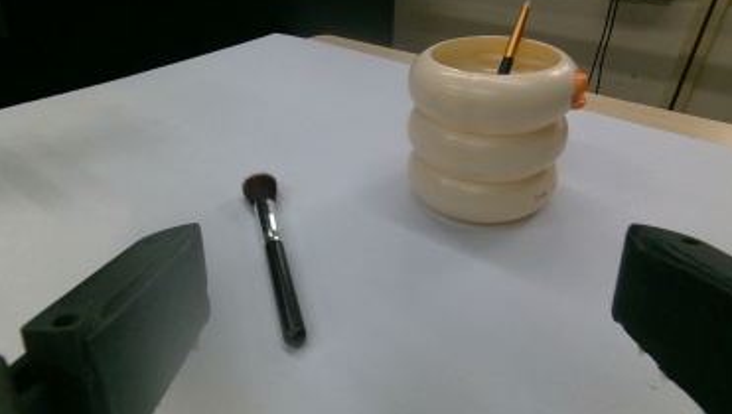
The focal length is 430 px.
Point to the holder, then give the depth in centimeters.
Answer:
[490, 131], 23.8 centimeters

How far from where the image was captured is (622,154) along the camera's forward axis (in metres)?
0.345

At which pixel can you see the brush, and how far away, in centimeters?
(277, 261), 24.7 centimeters

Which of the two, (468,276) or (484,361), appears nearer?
(484,361)

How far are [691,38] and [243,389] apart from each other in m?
1.514

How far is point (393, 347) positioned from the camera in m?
0.208

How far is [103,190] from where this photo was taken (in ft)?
1.105

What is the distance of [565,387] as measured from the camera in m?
0.187

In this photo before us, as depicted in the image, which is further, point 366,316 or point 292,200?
point 292,200

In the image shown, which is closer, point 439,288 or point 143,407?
point 143,407

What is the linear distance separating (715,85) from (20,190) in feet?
5.221

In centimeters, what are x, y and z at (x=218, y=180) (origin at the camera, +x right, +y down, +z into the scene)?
(-11.7, -2.1, 34.1)

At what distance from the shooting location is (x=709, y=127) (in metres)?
0.419

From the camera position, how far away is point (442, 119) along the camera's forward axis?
249 mm

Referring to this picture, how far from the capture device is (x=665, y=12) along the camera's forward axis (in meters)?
1.212

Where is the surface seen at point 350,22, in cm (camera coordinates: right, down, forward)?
(-4.7, -55.7, 129.3)

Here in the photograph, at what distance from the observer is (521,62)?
0.286 meters

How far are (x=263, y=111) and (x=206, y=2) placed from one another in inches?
24.27

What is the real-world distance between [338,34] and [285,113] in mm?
926
